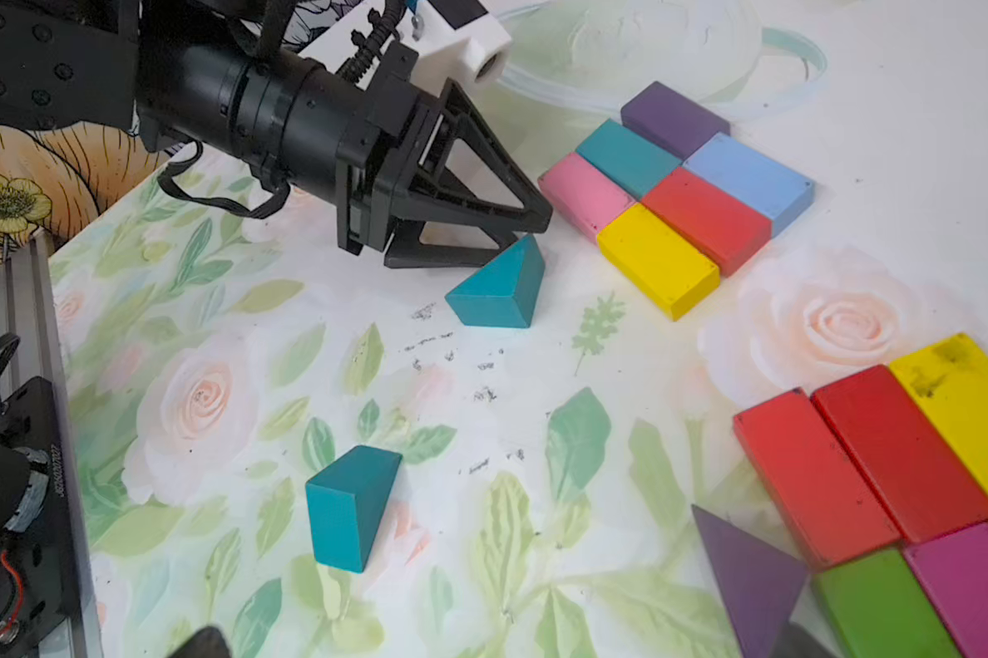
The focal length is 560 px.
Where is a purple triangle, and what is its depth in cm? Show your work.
Location: (763, 580)
Edges: (722, 599), (807, 570)
Apparent span = √((807 − 722)² + (599 − 570)²) = 90 px
True span ≈ 2.9 cm
Depth = focal length × true span / apparent span = 560 × 2.9 / 90 = 18.0 cm
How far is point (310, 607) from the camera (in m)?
0.270
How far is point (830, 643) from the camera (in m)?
0.195
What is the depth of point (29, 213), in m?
0.542
